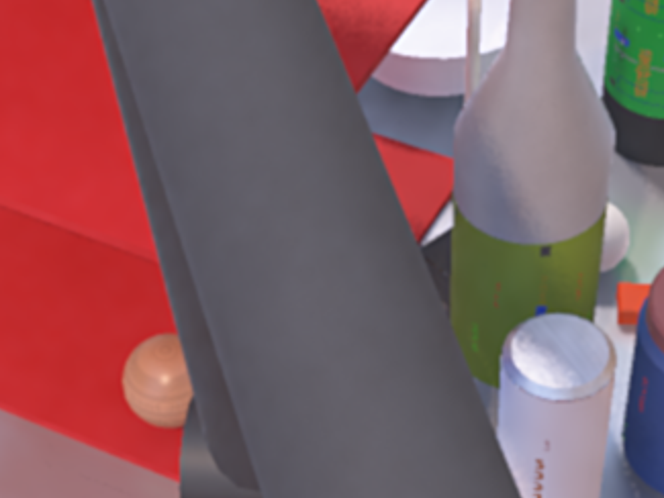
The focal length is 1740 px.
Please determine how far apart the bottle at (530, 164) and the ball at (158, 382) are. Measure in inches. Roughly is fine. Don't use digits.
nine inches
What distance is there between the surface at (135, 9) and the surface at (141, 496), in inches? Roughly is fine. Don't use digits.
twenty-one inches
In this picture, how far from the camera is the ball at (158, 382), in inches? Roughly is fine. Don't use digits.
thirty-six inches
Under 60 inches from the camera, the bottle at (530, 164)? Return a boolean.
true
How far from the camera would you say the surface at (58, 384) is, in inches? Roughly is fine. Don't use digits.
thirty-eight inches
